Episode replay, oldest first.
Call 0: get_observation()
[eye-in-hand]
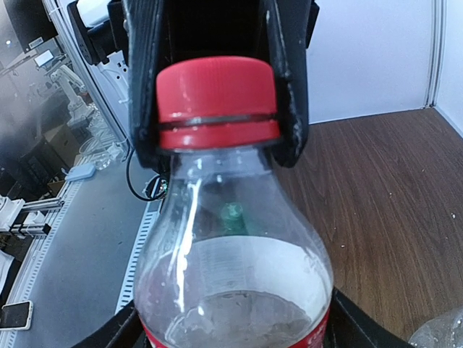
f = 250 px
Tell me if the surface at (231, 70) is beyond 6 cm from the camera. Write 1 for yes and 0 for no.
0
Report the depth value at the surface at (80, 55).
55 cm, roughly.
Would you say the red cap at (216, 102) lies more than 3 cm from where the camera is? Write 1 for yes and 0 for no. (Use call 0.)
1
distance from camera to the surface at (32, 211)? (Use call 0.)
I'd say 70 cm.
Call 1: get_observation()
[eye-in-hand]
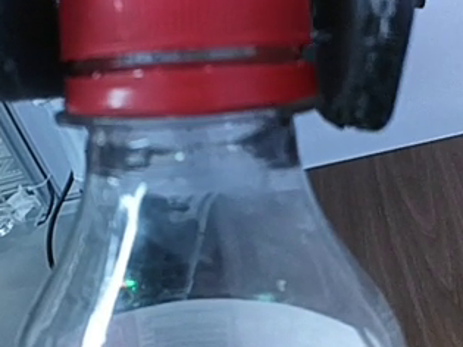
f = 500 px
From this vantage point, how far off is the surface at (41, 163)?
It's about 77 cm away.
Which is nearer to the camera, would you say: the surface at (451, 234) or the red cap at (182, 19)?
The red cap at (182, 19), I think.
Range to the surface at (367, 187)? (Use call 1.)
It's about 60 cm away.
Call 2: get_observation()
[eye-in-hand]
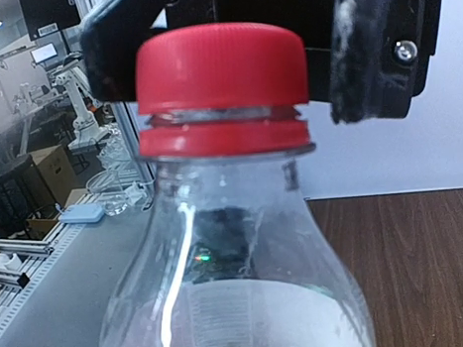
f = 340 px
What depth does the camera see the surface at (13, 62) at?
I'd say 306 cm.
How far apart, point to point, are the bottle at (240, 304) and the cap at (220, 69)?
roughly 4 cm
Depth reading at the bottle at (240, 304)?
It's 6 cm away.
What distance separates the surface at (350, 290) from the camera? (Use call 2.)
It's about 7 cm away.
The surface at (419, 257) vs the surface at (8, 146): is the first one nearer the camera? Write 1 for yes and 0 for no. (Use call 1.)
1
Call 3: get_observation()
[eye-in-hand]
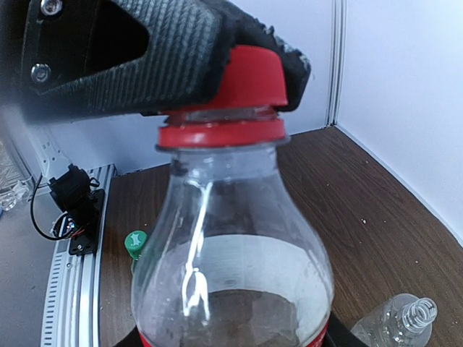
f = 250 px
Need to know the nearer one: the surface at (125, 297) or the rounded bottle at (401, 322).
Looks like the rounded bottle at (401, 322).
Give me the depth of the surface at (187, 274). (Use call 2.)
Around 6 cm.
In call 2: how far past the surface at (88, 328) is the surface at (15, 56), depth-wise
261 cm more distance.
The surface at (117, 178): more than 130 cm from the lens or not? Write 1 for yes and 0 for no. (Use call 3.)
0
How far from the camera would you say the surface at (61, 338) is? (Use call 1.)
6 cm.
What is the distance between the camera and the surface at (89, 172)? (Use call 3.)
Looks like 65 cm.
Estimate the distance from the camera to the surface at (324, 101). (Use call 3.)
The depth is 75 cm.
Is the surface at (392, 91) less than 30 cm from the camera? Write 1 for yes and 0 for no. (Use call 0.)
0
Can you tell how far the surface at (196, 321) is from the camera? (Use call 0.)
Estimated at 6 cm.
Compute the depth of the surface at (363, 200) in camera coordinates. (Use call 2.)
Estimated at 62 cm.
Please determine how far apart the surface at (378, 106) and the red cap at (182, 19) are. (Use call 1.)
About 2 cm apart.
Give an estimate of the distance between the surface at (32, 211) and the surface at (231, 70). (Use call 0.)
Just about 101 cm.
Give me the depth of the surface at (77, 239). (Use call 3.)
Somewhere near 44 cm.
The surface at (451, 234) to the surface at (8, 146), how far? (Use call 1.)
~66 cm
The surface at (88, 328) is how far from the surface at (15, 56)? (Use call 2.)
Just about 376 cm.
